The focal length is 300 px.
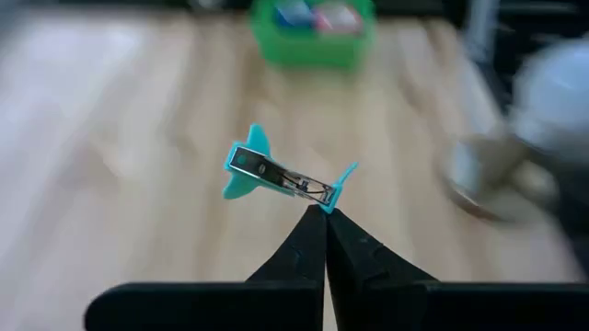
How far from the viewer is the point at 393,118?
0.382 meters

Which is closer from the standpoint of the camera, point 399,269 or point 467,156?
point 399,269

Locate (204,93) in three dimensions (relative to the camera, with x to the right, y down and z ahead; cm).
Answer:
(-13.0, -10.6, 41.8)

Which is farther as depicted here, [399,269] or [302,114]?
[302,114]

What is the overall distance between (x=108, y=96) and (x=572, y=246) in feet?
1.877

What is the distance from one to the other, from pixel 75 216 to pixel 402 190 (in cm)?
34.1

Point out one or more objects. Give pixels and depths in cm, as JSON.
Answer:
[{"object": "staple remover", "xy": [276, 175], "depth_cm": 10.3}]

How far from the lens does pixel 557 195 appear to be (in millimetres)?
303

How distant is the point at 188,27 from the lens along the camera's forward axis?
0.528 metres

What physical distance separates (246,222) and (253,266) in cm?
4.5

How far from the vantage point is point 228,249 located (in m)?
0.280

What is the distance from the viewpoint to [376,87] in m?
0.419

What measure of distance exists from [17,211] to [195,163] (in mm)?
186

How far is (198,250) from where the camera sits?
280 mm

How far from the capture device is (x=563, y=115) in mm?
231

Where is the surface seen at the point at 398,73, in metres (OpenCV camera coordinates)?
(0.151, -0.142, 0.440)

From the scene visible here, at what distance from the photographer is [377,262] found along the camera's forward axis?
0.215ft

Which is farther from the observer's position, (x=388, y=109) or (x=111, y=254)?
(x=388, y=109)
